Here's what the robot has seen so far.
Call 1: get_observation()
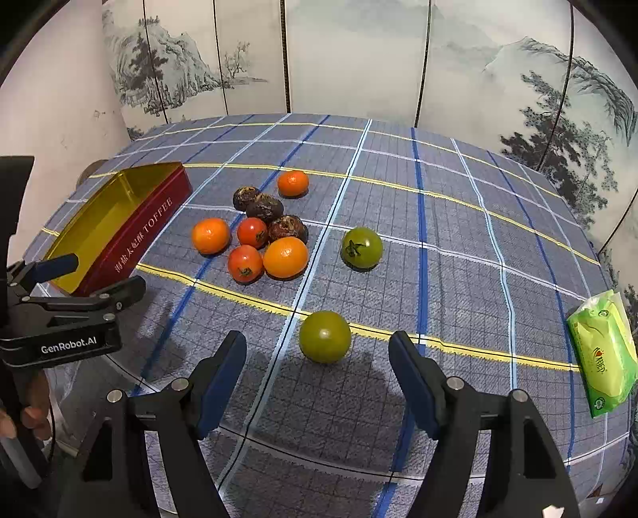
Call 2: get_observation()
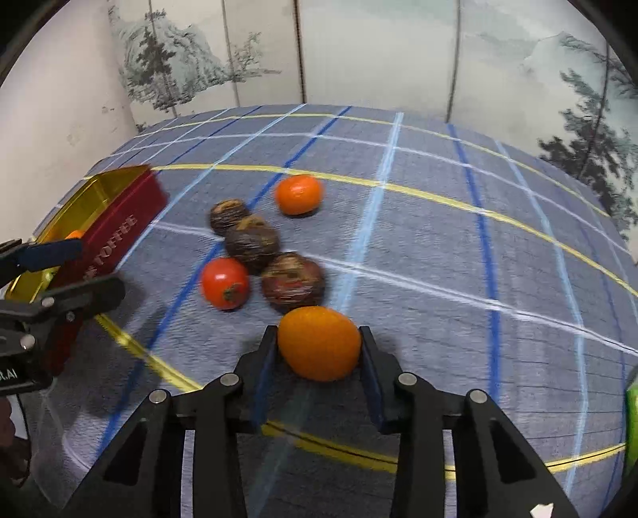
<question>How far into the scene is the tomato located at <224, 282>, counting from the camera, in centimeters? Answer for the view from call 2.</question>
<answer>approximately 12.9cm</answer>
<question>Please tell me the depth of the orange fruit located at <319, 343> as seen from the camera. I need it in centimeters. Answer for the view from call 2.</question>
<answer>approximately 9.4cm</answer>
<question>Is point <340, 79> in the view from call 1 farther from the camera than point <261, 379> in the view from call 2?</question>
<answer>yep</answer>
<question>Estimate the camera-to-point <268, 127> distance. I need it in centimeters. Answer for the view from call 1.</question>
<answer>approximately 47.6cm</answer>
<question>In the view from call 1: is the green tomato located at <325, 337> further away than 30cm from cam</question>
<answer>nope</answer>
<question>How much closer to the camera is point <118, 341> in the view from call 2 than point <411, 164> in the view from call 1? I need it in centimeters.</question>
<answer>22.9cm</answer>
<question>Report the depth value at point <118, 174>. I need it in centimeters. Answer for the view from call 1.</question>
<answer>approximately 30.3cm</answer>
